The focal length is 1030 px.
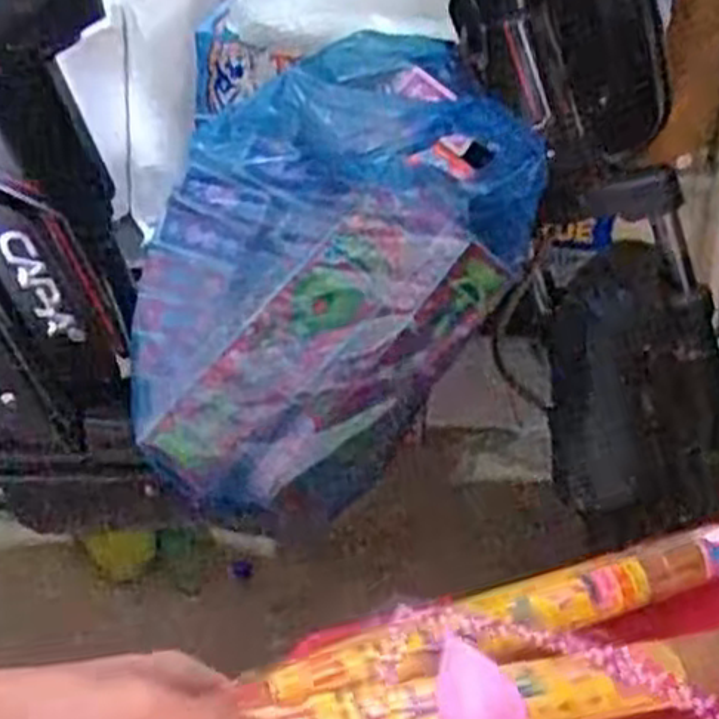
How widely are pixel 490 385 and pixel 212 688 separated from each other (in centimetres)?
112.0

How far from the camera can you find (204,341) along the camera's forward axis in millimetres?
980

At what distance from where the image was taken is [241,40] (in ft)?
4.434

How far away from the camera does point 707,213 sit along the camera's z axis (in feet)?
6.098

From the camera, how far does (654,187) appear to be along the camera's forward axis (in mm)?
1172

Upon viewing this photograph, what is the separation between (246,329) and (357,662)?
19.24 inches

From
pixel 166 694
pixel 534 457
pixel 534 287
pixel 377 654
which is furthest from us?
pixel 534 457

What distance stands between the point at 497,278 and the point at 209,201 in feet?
0.907

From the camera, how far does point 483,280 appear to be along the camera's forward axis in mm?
958

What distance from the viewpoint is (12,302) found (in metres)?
0.970

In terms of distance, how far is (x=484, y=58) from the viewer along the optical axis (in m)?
1.150

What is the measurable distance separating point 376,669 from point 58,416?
0.595m

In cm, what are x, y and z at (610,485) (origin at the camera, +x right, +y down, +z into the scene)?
(35.3, 17.6, 149.0)

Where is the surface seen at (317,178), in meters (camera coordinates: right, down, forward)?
(-0.038, -0.162, 0.907)

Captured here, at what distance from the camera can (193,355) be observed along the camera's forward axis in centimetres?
99.0

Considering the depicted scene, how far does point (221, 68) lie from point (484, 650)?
103.0 cm

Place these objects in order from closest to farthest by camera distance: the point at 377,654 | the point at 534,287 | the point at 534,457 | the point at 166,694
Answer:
the point at 166,694 < the point at 377,654 < the point at 534,287 < the point at 534,457

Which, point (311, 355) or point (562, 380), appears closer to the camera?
point (311, 355)

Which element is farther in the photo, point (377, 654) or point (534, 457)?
point (534, 457)

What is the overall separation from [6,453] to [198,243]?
0.944 feet

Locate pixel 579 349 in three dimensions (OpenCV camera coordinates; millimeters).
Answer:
(284, -14, 1350)

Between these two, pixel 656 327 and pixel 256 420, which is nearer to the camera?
pixel 256 420

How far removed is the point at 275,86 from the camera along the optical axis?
3.006ft
